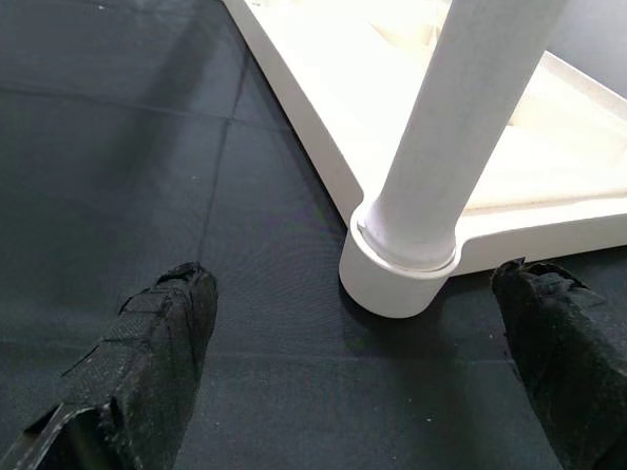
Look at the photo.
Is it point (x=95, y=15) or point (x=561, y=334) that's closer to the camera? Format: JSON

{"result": "point (x=561, y=334)"}

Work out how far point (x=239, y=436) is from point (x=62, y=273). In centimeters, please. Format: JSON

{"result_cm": 10.2}

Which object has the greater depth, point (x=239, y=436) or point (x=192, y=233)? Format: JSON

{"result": "point (x=192, y=233)"}

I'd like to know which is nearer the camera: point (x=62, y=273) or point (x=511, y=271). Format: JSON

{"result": "point (x=511, y=271)"}

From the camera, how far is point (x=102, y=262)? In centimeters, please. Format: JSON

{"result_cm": 19.0}

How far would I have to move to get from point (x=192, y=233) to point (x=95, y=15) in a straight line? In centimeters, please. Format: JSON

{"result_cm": 29.6}

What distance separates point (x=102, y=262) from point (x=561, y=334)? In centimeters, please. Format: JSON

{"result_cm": 17.9}

